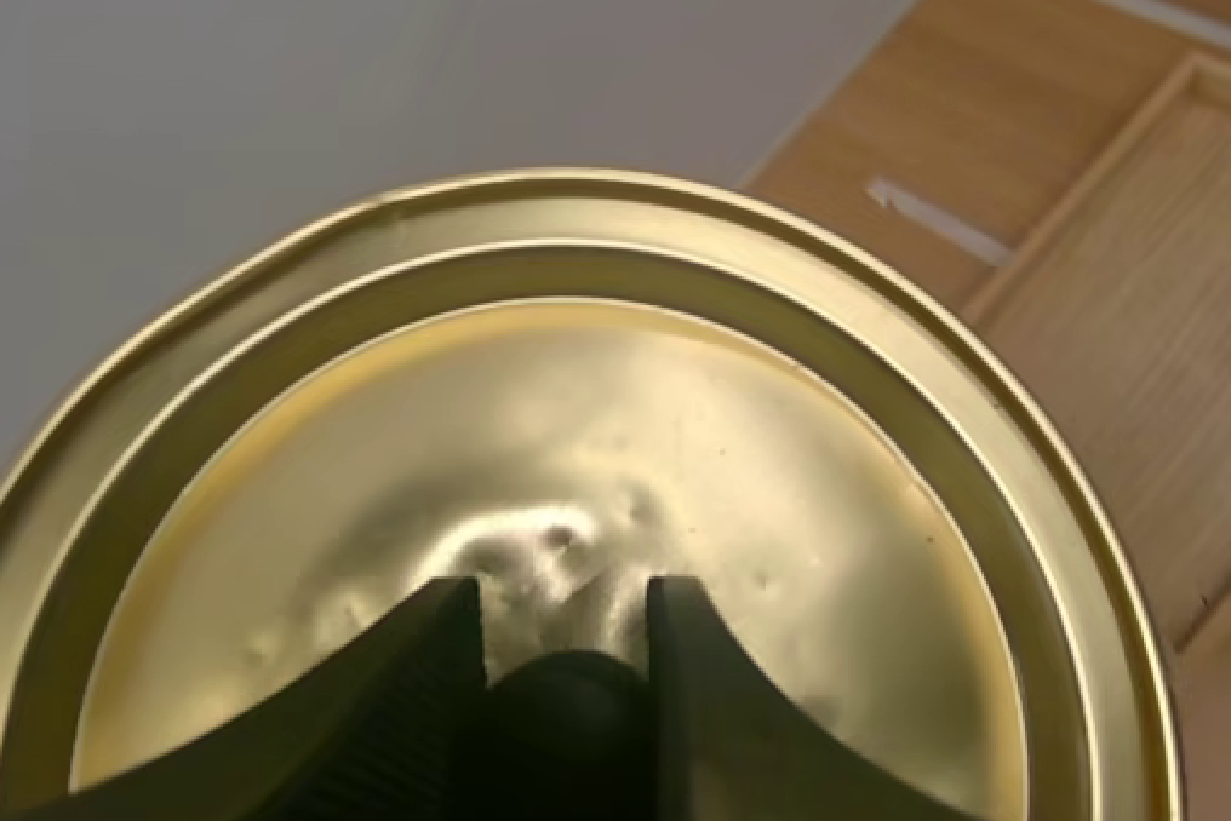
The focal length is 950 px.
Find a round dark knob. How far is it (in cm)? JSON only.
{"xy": [556, 756], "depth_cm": 11.0}
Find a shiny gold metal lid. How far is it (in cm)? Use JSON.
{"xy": [565, 383], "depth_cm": 14.5}
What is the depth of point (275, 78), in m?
0.29
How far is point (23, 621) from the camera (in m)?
0.12
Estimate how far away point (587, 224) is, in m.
0.14
